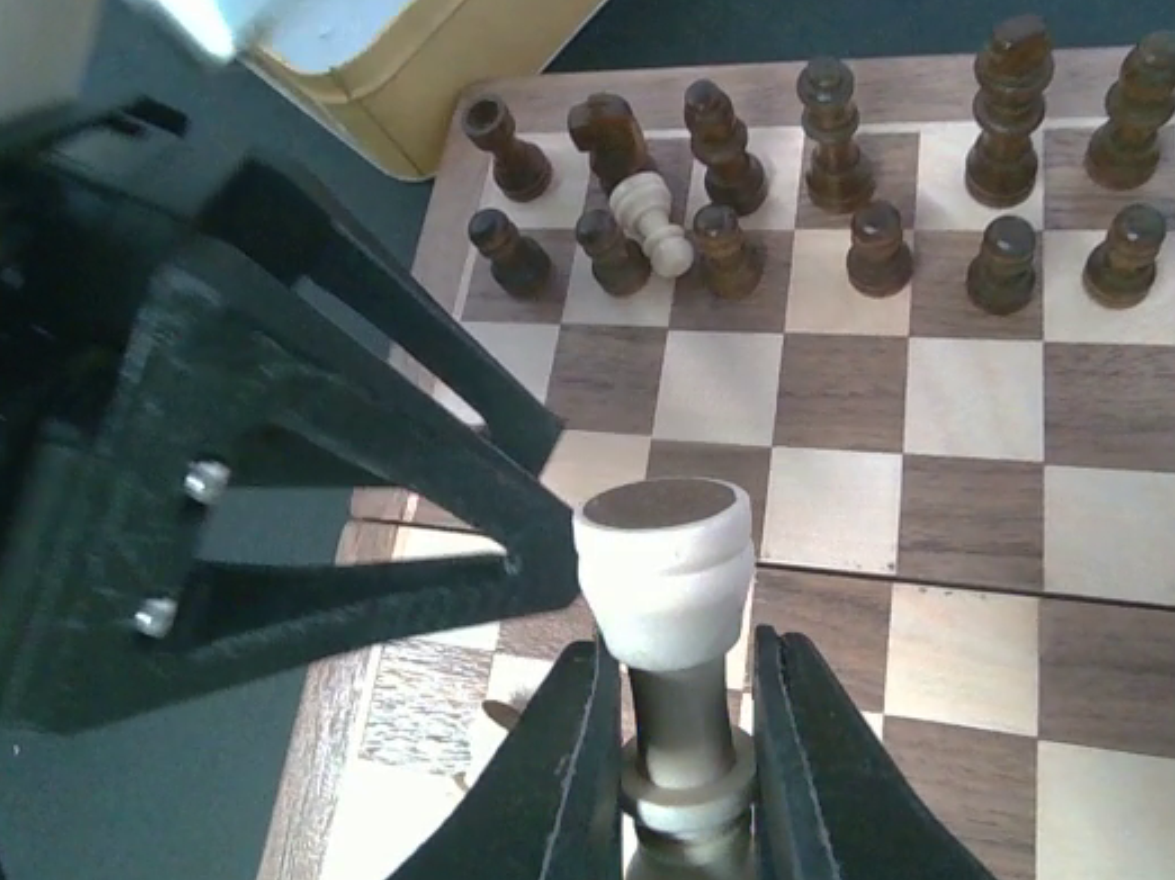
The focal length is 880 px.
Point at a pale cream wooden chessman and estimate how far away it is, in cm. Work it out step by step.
Pixel: (640, 196)
Opposite edges: (628, 177), (677, 275)
Span in the image = √((677 − 628)² + (275 − 177)²) = 110 px
Physical span ≈ 3.0 cm
Depth = focal length × physical span / span in the image = 880 × 3.0 / 110 = 24.0 cm
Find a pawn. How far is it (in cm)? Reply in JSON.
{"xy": [881, 262], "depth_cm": 20.7}
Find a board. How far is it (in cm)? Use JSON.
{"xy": [1077, 539], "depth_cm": 18.9}
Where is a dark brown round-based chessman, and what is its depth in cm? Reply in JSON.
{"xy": [1122, 268], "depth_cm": 19.4}
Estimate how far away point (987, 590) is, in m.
0.191
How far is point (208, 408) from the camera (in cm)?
10.3
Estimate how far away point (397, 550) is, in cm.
23.0
